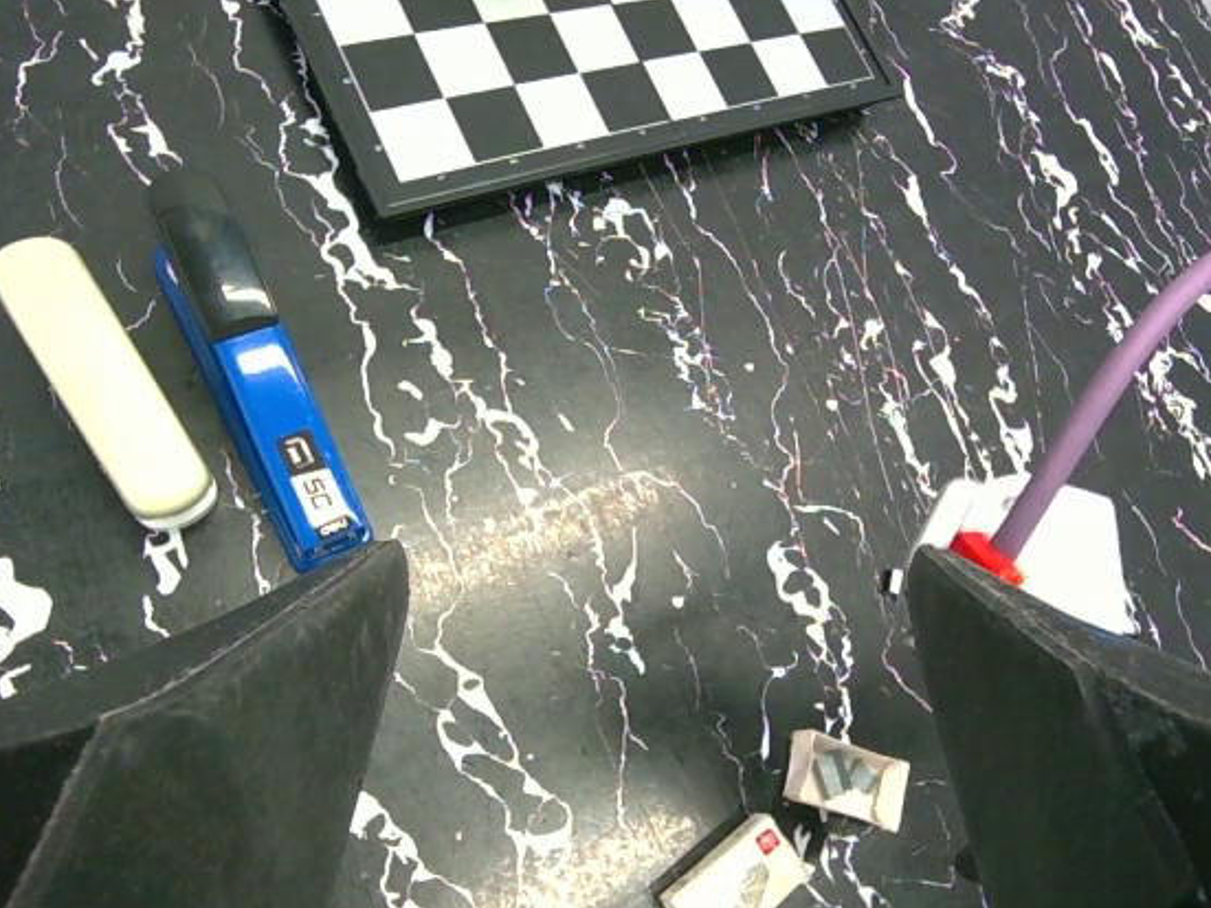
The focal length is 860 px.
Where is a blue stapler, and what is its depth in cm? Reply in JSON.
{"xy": [207, 271], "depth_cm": 30.1}
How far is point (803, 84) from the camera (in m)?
0.476
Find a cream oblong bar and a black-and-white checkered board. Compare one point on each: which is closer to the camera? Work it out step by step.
Cream oblong bar: pixel (51, 297), depth ≈ 28.8 cm
Black-and-white checkered board: pixel (475, 78), depth ≈ 40.3 cm
Depths: 28.8 < 40.3
Closer: cream oblong bar
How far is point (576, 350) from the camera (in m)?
0.406
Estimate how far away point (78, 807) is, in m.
0.066
